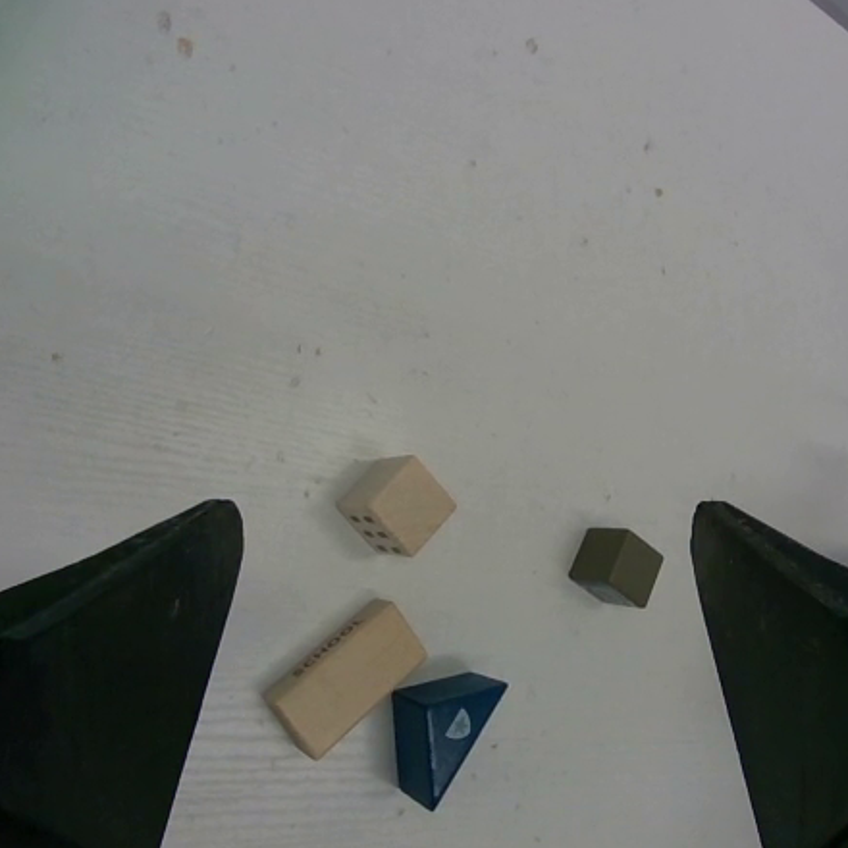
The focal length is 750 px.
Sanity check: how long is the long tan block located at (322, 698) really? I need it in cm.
6.0 centimeters, roughly.
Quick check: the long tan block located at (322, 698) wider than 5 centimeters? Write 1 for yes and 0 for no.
0
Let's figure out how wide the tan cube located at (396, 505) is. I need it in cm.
Best guess: 3.9 centimeters.
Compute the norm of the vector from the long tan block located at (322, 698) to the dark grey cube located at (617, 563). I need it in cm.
approx 14.8 centimeters
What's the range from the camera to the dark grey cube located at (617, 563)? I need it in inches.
Somewhere near 14.0 inches.
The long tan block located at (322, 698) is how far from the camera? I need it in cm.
Looks like 28.4 centimeters.
